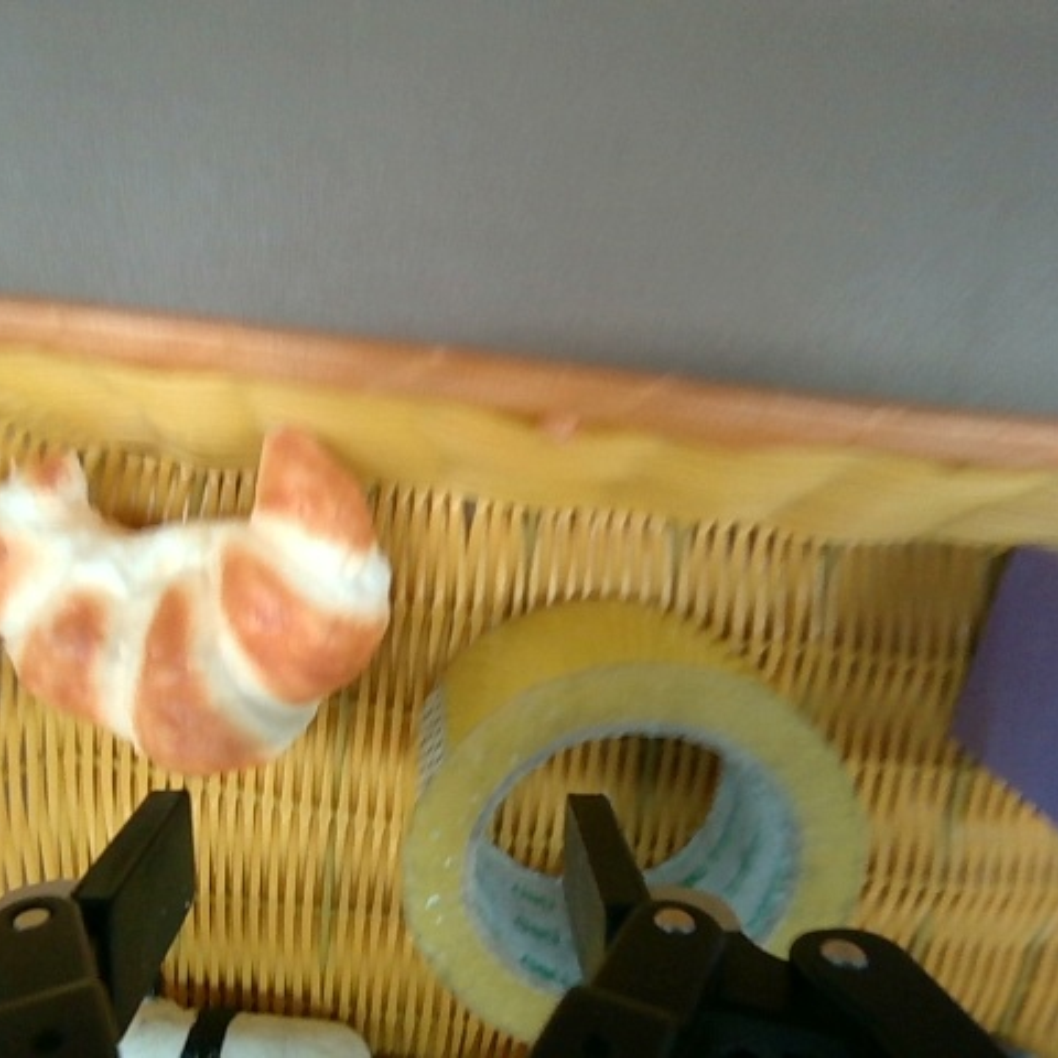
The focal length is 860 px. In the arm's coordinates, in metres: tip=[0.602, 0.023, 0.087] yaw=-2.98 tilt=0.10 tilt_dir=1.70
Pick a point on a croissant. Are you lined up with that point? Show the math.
Croissant: at (181, 607)
Where the gripper would land: (395, 695)
Gap right in the image ≈ -0.047 m
Gap up in the image ≈ 0.039 m
Image right, in the arm's axes = (cos(yaw), sin(yaw)) = (cos(-2.98), sin(-2.98)) = (-0.987, -0.161)
Image up, in the arm's axes = (-sin(yaw), cos(yaw)) = (0.161, -0.987)
Move = gap right * image right + gap up * image up = -0.047 * (-0.987, -0.161) + 0.039 * (0.161, -0.987) = (0.053, -0.031) m
Goal = tip + move = (0.602, 0.023) + (0.053, -0.031) = (0.655, -0.008) m
Length of the move = sqrt(0.053^2 + (-0.031)^2) = 0.061 m
Lined up (within 0.02 m)? 0.061 >= 0.02, so no
